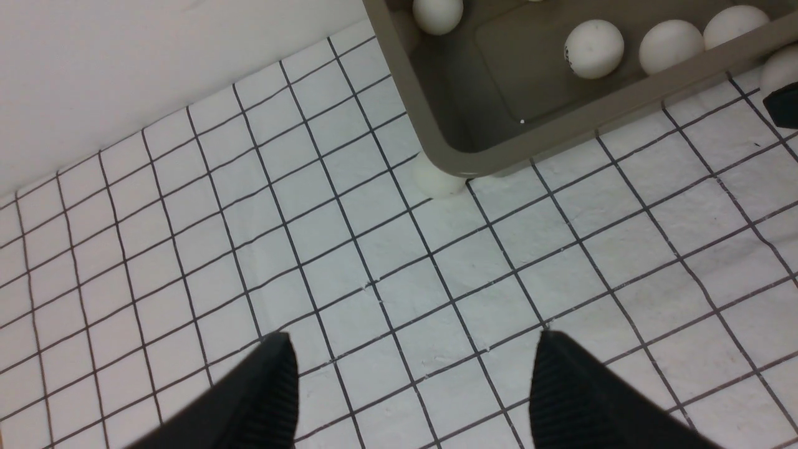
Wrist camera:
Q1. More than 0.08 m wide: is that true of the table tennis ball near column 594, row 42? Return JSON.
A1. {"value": false}

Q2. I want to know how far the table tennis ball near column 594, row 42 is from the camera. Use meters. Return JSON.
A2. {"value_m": 0.388}

